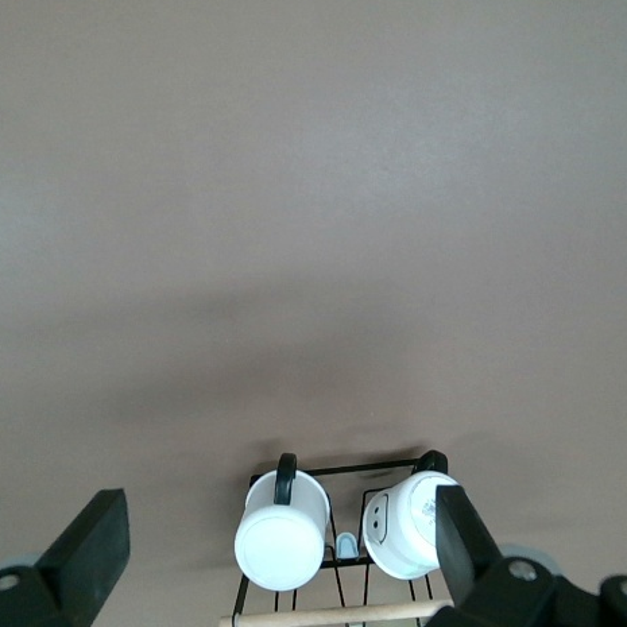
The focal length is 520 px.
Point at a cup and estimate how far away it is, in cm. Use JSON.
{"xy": [279, 542], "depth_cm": 48.2}
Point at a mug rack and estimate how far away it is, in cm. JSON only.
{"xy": [420, 606], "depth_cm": 47.9}
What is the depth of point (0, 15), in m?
0.56
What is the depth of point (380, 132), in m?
0.57
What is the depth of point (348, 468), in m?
0.63
